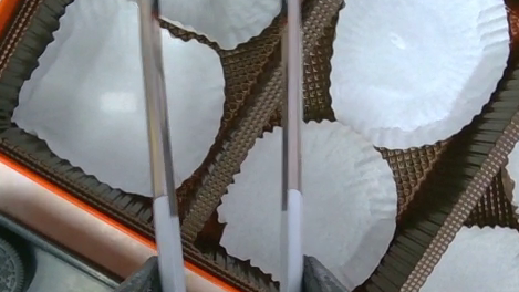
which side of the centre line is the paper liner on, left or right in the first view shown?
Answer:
right
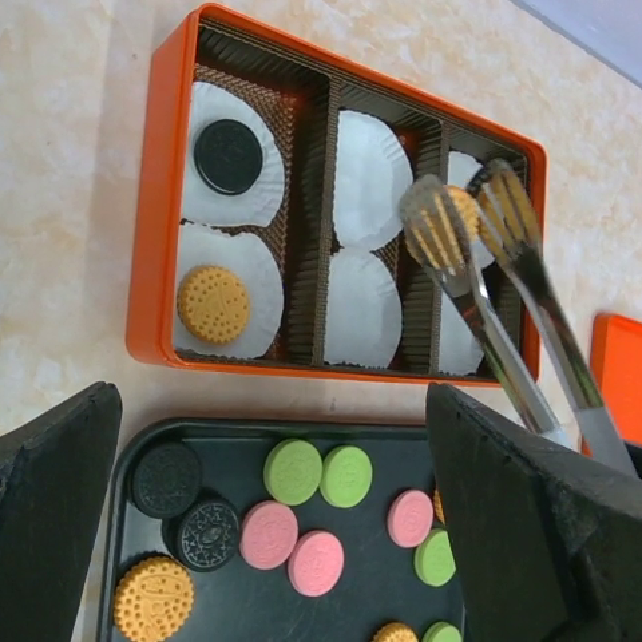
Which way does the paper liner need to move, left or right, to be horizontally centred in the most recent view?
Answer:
right
